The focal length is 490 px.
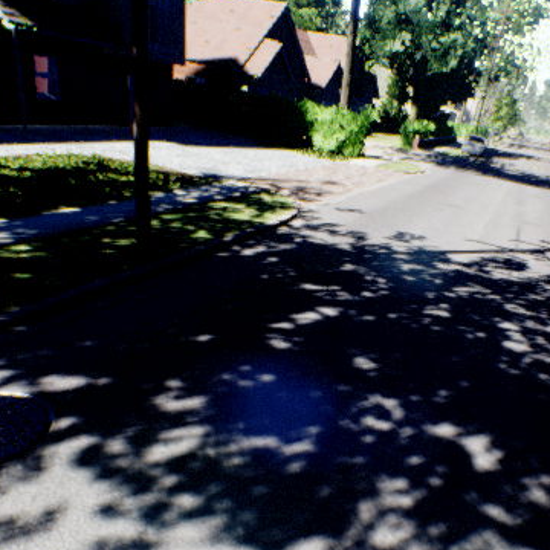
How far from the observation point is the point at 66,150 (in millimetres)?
17634

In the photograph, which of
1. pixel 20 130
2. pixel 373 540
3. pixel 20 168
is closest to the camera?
pixel 373 540

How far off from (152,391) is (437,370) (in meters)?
3.50

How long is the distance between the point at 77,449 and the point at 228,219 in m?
7.81

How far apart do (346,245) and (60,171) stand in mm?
7972

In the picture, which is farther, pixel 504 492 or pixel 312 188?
pixel 312 188

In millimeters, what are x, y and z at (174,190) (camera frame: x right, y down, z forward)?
(-2477, -2159, 13763)

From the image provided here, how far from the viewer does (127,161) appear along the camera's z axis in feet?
56.9

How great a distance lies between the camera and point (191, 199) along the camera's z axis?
514 inches

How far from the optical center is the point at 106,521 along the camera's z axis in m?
3.67

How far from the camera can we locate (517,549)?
11.5 feet

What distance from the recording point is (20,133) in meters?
19.5

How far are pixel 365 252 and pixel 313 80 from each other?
111 ft

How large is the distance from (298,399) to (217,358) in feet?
4.01

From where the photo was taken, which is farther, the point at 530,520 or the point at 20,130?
the point at 20,130

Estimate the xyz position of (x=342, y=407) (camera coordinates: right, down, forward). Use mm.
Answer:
(767, 1457, 5202)

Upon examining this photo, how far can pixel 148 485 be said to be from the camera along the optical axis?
4.03 metres

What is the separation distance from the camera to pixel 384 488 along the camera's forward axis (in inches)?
161

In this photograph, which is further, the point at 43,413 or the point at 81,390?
the point at 81,390

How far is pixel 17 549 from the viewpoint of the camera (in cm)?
345

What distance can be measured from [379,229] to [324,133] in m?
15.4

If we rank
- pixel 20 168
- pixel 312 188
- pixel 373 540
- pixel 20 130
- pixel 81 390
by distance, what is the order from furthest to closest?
pixel 20 130, pixel 312 188, pixel 20 168, pixel 81 390, pixel 373 540

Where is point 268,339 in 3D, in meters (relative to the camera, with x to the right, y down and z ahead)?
(-0.05, 0.88, 6.54)
